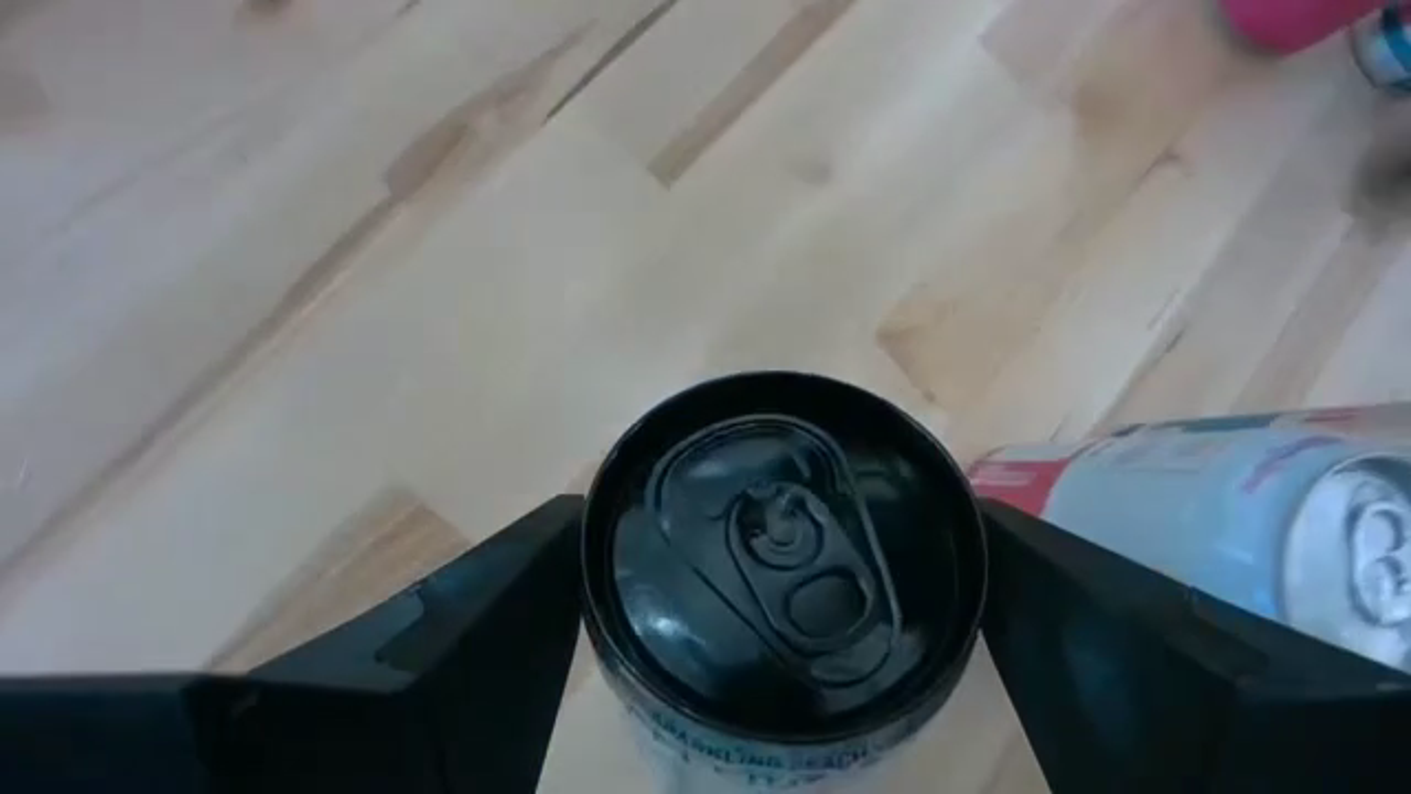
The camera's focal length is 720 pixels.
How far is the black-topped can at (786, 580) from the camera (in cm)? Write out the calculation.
Actual size: about 5.5 cm
Opposite edges: (585, 580), (984, 580)
Apparent size = 984 - 585 = 399 px
Depth = focal length * actual size / apparent size = 720 * 5.5 / 399 = 9.9 cm
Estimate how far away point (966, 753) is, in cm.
25.1
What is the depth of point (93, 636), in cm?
19.6
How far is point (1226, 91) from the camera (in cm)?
30.8
